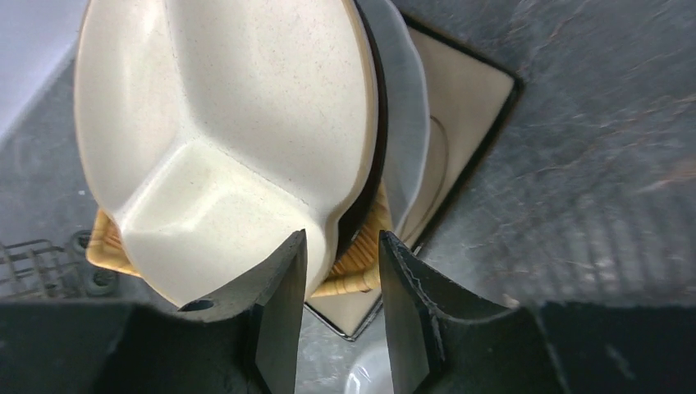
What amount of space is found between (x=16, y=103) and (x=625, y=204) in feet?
2.459

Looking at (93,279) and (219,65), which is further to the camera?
(93,279)

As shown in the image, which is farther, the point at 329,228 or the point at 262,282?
the point at 329,228

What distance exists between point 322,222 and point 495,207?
0.117 meters

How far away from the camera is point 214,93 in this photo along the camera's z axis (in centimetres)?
18.0

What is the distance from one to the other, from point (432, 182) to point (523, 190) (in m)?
0.052

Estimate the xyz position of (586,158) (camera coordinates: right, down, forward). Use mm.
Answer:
(129, -22, 189)

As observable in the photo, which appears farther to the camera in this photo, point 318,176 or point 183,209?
point 183,209

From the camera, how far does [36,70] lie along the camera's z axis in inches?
18.91

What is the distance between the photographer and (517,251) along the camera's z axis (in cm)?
21.3

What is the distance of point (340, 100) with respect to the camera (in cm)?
14.7

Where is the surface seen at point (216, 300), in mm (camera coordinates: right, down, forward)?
(-29, 22, 78)

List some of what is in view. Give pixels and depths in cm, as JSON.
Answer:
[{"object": "woven tan plate", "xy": [362, 275], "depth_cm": 18.7}, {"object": "square dark-rimmed plate", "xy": [464, 107], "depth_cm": 19.9}, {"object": "white plate", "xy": [405, 123], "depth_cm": 18.2}]

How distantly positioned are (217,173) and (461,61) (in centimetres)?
14.7

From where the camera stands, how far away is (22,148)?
556 mm

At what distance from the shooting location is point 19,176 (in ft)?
1.902

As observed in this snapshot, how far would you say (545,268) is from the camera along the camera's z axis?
0.207 m

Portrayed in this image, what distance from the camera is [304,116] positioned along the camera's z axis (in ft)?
0.523
